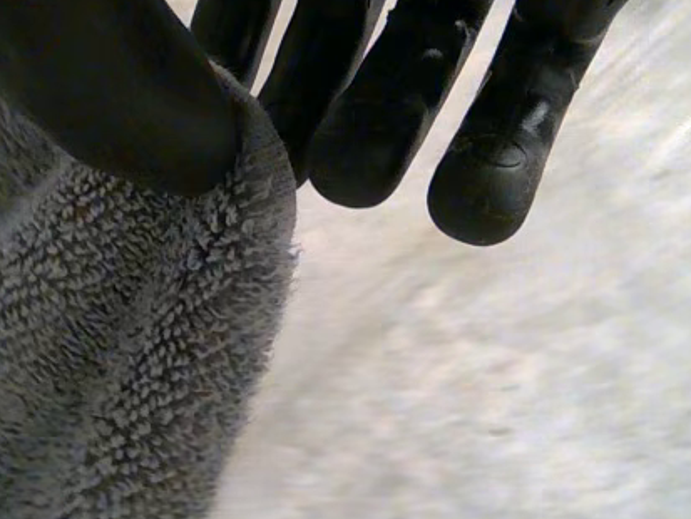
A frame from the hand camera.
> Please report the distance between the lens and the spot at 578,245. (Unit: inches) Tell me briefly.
The depth of the spot at 578,245 is 27.4 in.
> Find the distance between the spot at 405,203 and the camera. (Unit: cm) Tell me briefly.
The spot at 405,203 appears at a camera distance of 74.7 cm.
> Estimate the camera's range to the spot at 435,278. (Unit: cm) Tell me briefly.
Relative to the camera, the spot at 435,278 sits at a depth of 71.6 cm.
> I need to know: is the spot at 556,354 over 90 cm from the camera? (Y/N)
N.
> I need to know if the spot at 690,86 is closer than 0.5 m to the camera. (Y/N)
N.
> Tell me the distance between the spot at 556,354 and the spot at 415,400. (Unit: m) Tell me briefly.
From the spot at 556,354 to the spot at 415,400 it is 0.144 m.
